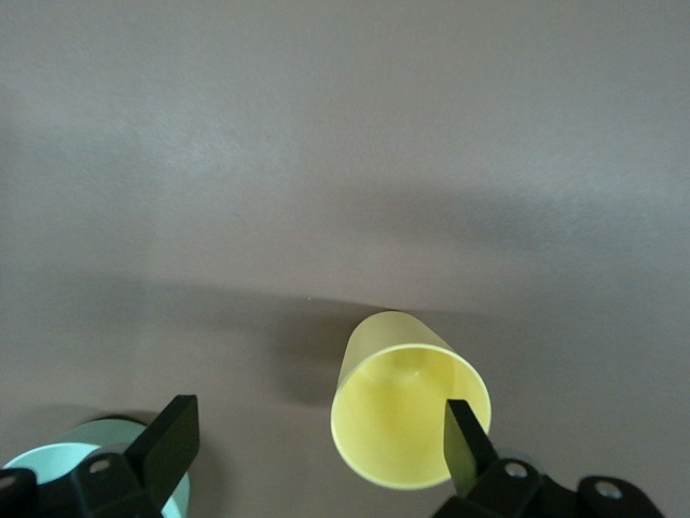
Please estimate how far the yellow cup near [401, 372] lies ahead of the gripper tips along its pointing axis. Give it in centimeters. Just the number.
11.4
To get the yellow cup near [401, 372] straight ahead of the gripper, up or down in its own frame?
down
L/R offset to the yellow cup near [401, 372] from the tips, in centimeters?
4.6 right
